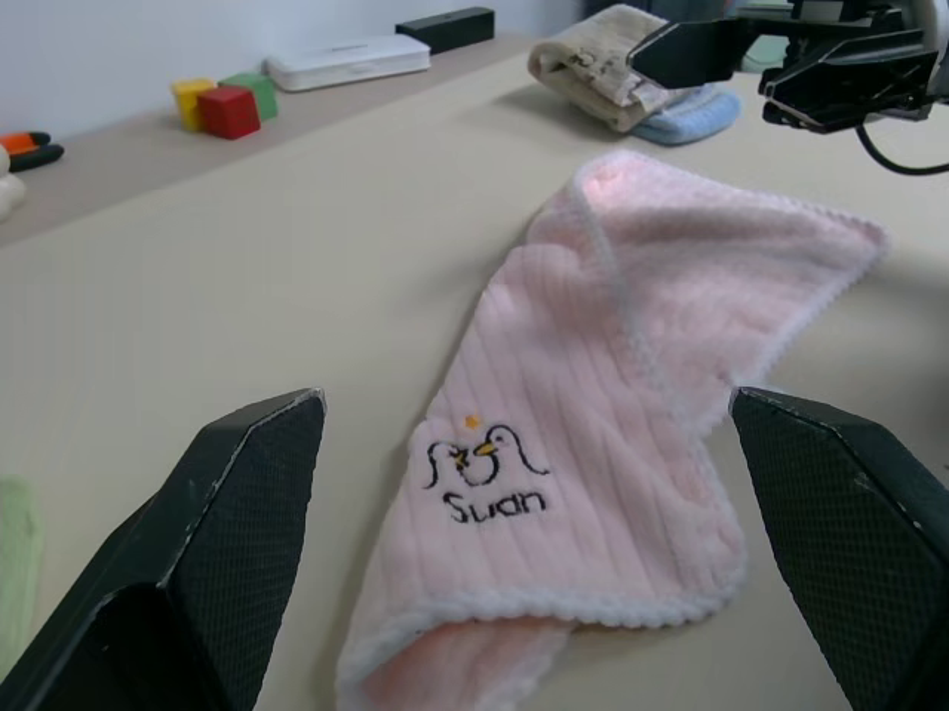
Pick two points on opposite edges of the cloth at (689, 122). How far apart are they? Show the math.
Real size: about 4.2 cm
Edge pixels: (678, 102), (699, 139)
Size in the image = sqrt((699 - 678)^2 + (139 - 102)^2) = 43 px
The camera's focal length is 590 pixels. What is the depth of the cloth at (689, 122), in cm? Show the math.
Depth = focal length * real size / size in the image = 590 * 4.2 / 43 = 57.6 cm
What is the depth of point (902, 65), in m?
0.259
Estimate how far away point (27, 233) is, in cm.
43.4
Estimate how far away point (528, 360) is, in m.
0.293
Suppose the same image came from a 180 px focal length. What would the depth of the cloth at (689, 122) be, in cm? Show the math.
Depth = focal length * real size / size in the image = 180 * 4.2 / 43 = 17.6 cm
